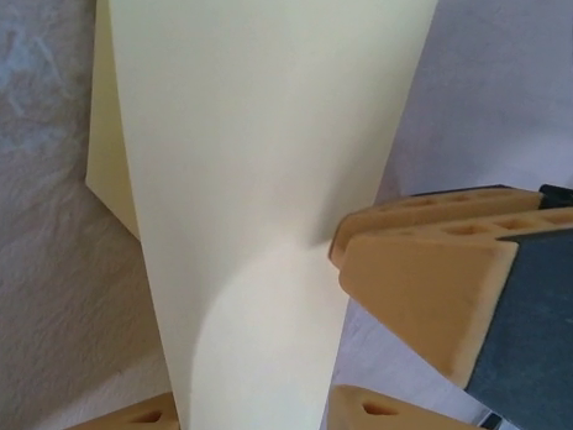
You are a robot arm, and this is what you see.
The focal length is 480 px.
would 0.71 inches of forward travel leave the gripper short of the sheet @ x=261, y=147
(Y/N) Y
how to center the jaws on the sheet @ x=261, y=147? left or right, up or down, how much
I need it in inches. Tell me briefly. 0.0 inches to the right and 1.7 inches up, roughly.
